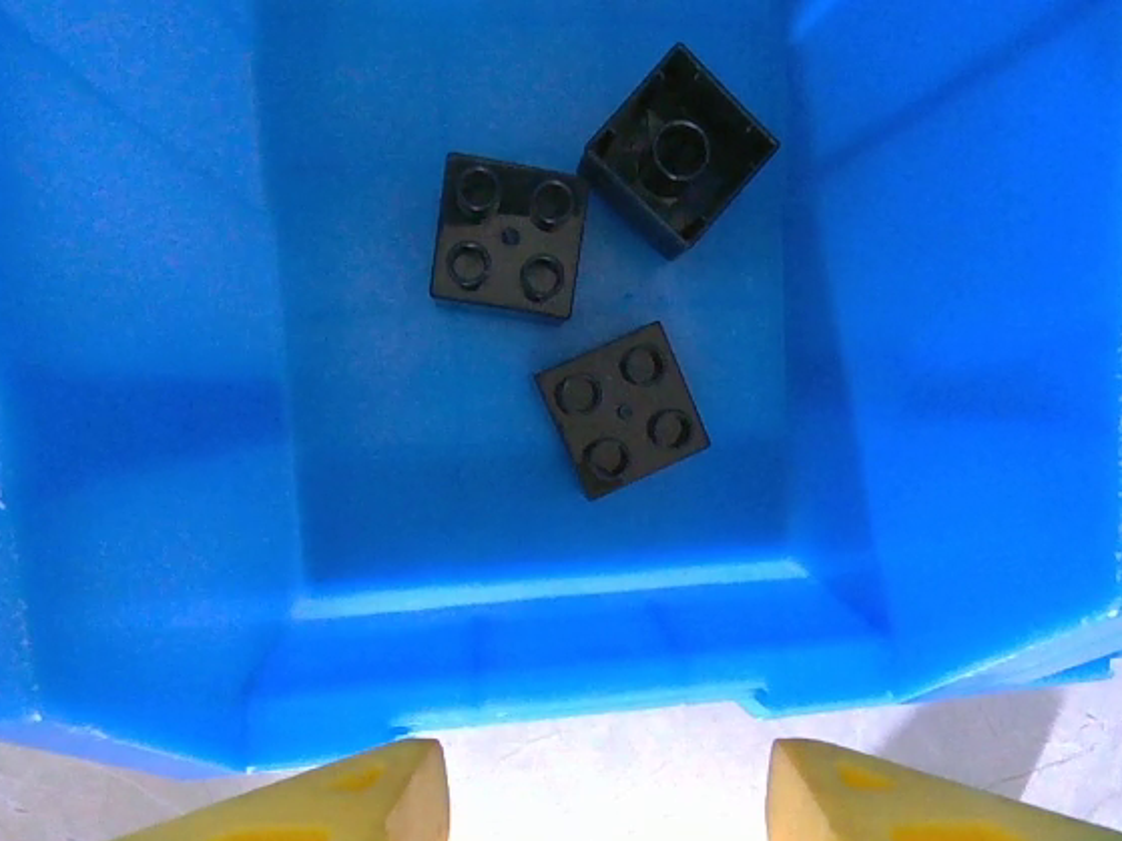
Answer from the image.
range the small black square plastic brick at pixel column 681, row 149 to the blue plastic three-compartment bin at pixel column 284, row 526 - 5 in
